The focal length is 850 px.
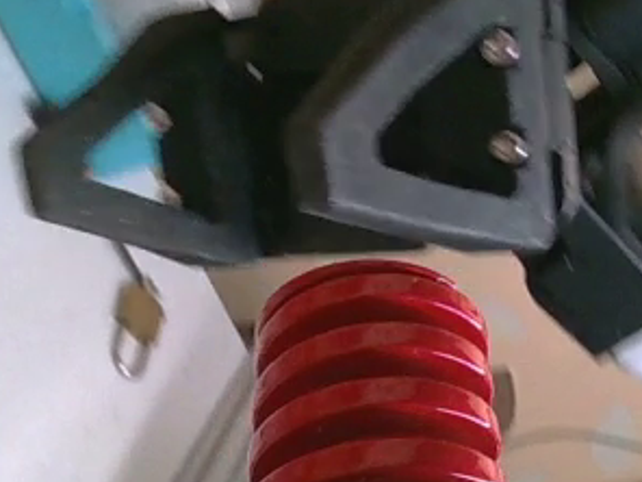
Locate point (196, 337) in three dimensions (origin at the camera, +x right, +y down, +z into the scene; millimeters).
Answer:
(-99, 78, 686)

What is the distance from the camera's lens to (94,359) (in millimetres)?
567

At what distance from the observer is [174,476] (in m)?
0.604

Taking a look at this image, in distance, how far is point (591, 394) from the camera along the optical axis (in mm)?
743

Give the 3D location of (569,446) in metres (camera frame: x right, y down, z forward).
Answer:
(0.234, 0.192, 0.770)

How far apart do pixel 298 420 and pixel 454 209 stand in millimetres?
56

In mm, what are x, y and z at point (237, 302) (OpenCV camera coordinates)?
(-75, 57, 783)

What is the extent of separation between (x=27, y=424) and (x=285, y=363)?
436 mm

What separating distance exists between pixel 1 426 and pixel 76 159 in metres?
0.368

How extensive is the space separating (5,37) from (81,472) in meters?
0.290

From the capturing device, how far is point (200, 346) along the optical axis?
69.0cm

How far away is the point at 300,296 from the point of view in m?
0.107

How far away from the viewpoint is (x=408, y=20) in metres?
0.137

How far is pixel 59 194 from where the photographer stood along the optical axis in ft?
0.502

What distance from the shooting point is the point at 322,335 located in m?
0.102

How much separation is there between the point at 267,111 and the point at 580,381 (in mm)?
614

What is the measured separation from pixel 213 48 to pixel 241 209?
1.43 inches

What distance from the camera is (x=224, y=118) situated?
197mm
